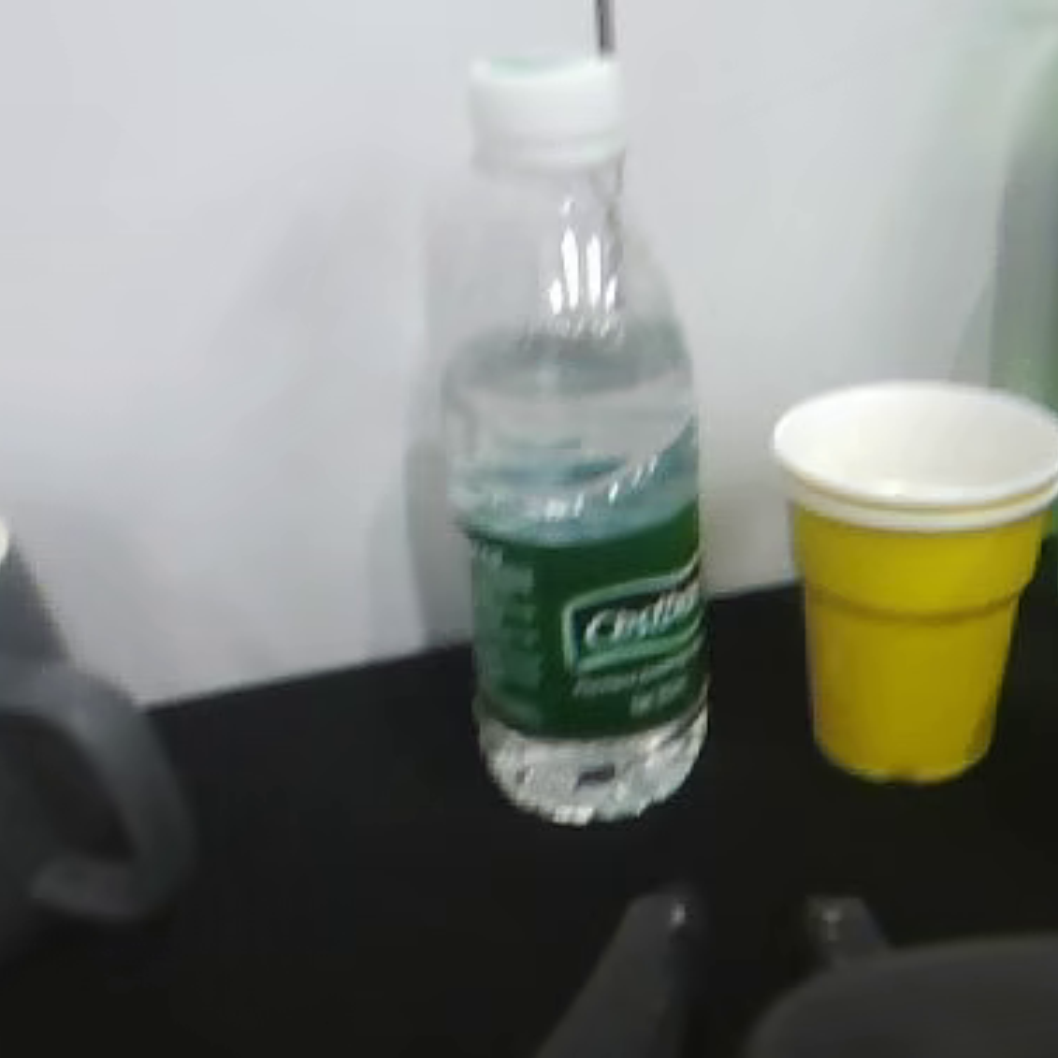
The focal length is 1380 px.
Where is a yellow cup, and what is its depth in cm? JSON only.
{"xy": [961, 512], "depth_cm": 30.8}
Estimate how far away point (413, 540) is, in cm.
38.8
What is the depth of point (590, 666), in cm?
31.4
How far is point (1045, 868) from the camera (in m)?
0.319
